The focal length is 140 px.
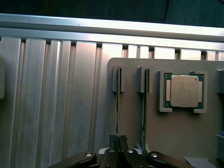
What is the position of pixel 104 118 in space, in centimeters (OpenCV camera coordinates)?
(-1.1, 4.9, 20.5)

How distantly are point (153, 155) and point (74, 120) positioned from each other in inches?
5.75

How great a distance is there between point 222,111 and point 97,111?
0.181m

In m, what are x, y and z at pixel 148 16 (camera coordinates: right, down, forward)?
(0.292, -0.546, 1.076)

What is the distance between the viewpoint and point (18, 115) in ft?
0.689

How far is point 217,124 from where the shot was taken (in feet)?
0.645

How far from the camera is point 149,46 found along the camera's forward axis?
8.29 inches

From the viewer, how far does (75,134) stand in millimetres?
207

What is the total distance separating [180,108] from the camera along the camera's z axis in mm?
197

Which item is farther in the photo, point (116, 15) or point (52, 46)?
point (116, 15)

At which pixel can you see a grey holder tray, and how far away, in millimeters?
(136, 133), 198 millimeters

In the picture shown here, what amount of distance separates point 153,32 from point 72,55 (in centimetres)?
13.0

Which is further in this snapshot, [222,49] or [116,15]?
[116,15]

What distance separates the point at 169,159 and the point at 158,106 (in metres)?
0.110

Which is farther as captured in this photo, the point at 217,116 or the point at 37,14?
the point at 37,14

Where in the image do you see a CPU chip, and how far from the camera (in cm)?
[184, 91], 18.4 cm

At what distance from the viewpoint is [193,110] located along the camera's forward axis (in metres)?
0.188

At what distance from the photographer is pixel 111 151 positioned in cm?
9.8

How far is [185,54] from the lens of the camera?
20.7 cm
